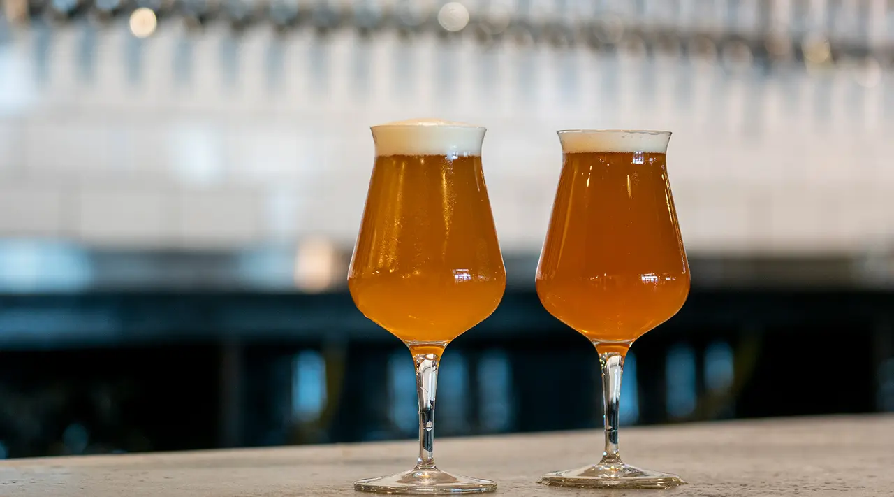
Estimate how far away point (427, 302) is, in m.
1.214
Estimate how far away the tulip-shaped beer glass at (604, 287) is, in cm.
123.7
